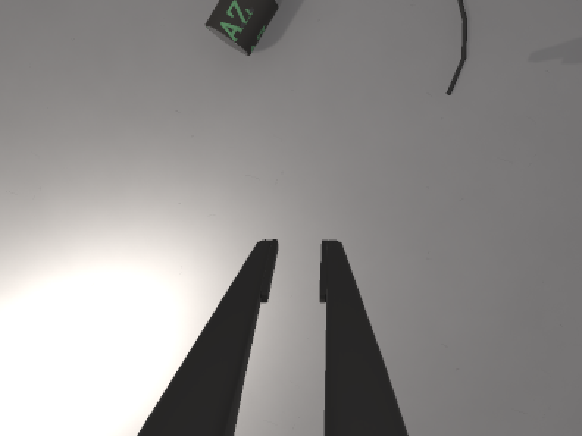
EE-frame delta to pixel 84,400: 175 mm left; 192 mm down; 52 mm forward
range to pixel 210,110 from gripper tips: 169 mm
pixel 338,147 horizontal offset from tool tip: 15 mm right
